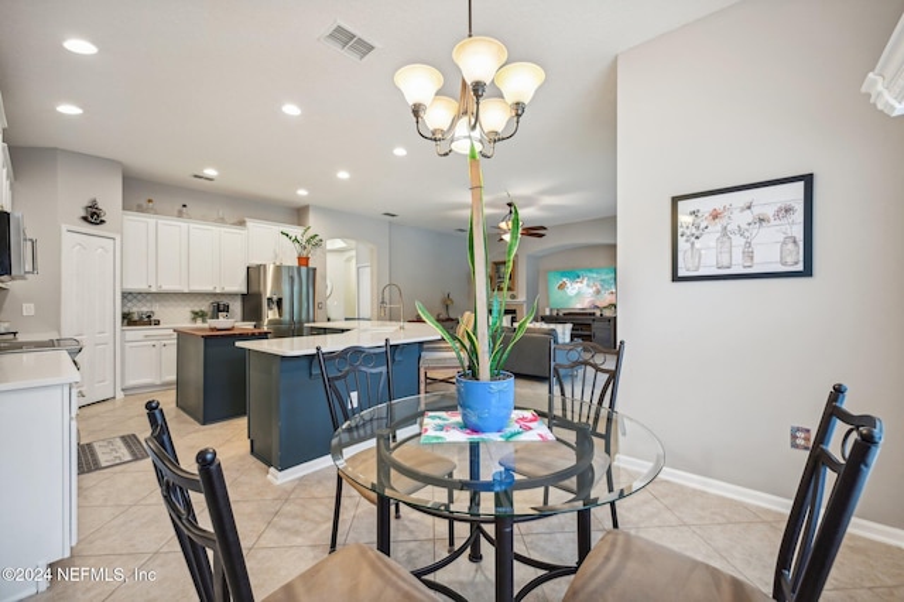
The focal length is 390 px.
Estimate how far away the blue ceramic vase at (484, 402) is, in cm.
134.4
